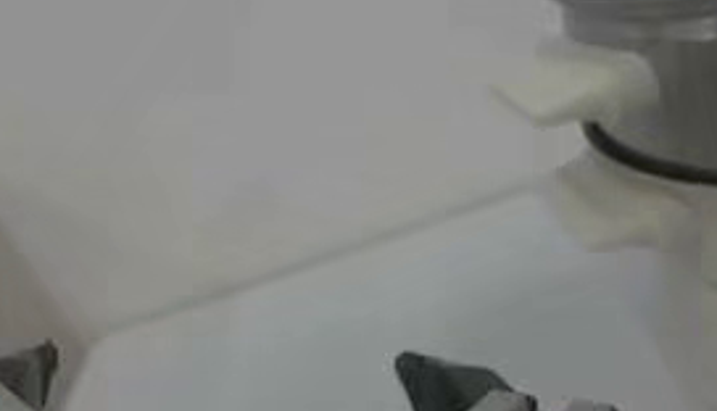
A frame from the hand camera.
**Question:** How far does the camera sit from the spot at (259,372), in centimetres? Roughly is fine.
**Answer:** The spot at (259,372) sits about 64 centimetres away.

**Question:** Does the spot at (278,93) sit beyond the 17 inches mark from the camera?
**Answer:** yes

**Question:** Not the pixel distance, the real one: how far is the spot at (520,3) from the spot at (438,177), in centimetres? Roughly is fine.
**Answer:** It comes to 16 centimetres.

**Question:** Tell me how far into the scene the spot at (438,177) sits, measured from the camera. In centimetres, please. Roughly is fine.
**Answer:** That's 77 centimetres.

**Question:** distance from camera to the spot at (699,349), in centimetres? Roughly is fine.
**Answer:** Roughly 43 centimetres from the viewpoint.

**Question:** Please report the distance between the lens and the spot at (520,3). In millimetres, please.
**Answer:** Roughly 730 millimetres.

